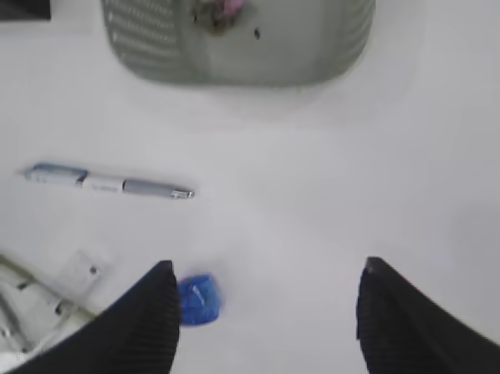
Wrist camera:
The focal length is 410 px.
Horizontal and vertical move so the jaws point at the basket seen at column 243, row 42?
[1] left: 1.2 cm, then up: 4.2 cm [2] left: 1.2 cm, then down: 4.2 cm
=> 1
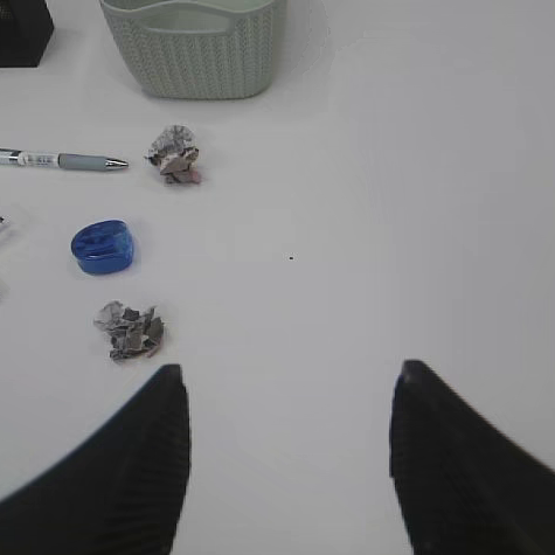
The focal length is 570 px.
Horizontal and vertical move so the jaws point at the basket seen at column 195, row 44?
[1] left: 6.7 cm, then up: 3.8 cm [2] right: 6.7 cm, then down: 3.8 cm [3] left: 6.7 cm, then down: 3.8 cm [4] right: 6.7 cm, then up: 3.8 cm
=> 1
